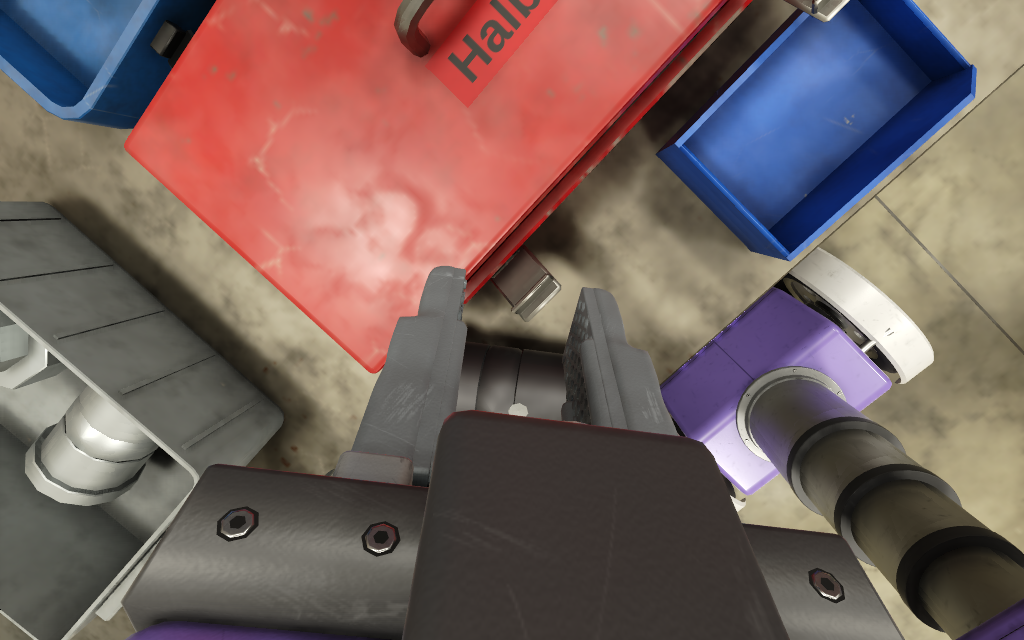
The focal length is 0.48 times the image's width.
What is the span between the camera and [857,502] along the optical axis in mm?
635

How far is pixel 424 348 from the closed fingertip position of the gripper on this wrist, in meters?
0.051

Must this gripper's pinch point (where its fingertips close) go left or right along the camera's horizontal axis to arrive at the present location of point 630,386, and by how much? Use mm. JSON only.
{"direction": "right", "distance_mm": 25}

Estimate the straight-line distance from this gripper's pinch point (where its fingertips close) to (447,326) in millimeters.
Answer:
39

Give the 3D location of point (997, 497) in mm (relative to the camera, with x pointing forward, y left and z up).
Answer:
(1315, -1267, -463)

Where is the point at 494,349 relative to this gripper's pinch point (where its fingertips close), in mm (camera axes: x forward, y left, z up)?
(241, 15, -25)

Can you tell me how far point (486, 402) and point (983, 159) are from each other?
1403 mm

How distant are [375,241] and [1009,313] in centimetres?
158.4

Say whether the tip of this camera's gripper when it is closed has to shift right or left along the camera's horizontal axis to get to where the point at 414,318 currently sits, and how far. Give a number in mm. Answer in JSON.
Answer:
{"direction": "left", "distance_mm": 25}

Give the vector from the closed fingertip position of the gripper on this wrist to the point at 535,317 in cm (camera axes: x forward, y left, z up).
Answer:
(28.0, -1.9, 0.1)

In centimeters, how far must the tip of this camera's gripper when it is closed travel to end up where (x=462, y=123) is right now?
13.0

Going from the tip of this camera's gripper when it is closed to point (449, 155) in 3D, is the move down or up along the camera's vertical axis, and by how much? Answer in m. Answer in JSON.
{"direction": "up", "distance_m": 0.080}

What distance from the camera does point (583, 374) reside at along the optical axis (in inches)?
4.81

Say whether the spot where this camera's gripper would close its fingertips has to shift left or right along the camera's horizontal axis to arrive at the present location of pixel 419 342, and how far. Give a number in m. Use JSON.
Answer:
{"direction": "left", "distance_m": 0.023}

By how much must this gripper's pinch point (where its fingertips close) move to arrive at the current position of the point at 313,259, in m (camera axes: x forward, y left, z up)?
(0.110, 0.107, 0.031)

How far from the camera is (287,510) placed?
0.215 feet

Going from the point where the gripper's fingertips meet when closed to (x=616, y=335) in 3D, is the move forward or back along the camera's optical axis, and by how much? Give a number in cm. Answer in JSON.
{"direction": "back", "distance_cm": 2.7}

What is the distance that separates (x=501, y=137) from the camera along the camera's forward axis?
0.244 metres

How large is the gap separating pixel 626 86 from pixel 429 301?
163 millimetres

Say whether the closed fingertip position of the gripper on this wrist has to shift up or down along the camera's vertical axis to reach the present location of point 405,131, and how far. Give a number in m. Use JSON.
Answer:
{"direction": "up", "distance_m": 0.092}
